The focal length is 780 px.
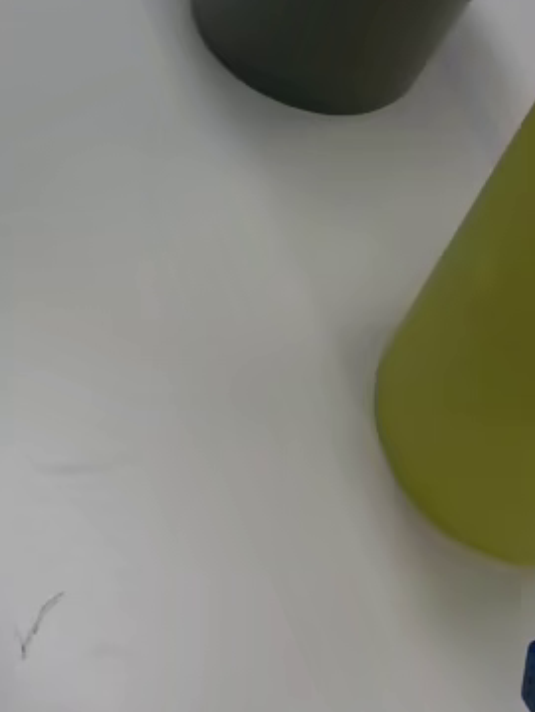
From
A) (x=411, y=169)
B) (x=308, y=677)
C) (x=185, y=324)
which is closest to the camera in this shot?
(x=308, y=677)

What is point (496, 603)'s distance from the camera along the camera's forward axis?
1.232 feet

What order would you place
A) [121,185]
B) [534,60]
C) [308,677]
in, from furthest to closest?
[534,60]
[121,185]
[308,677]

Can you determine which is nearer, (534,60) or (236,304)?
(236,304)

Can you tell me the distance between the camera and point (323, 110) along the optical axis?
0.492 meters

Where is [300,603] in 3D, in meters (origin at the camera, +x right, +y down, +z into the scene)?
(0.015, 0.112, 0.345)

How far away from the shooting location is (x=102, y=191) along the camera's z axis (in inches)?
16.48

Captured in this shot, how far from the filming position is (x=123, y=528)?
336mm

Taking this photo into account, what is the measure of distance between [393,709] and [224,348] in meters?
0.189

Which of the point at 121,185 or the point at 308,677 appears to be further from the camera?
the point at 121,185

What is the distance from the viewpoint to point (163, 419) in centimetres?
36.7

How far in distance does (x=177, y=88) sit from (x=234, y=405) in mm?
201

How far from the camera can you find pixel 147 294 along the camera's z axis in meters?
0.398

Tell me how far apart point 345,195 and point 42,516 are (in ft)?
0.847

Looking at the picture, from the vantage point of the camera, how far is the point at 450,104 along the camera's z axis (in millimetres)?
534

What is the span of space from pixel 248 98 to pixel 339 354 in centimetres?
17.3

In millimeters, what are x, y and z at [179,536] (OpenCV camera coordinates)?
(-40, 81, 342)

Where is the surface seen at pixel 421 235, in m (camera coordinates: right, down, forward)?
(0.089, -0.069, 0.473)

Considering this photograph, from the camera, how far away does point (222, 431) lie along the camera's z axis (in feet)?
1.227

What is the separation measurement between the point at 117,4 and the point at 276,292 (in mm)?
209

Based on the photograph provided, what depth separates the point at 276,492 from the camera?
367 mm

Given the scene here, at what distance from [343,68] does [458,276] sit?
199 millimetres

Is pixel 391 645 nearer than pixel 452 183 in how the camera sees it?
Yes
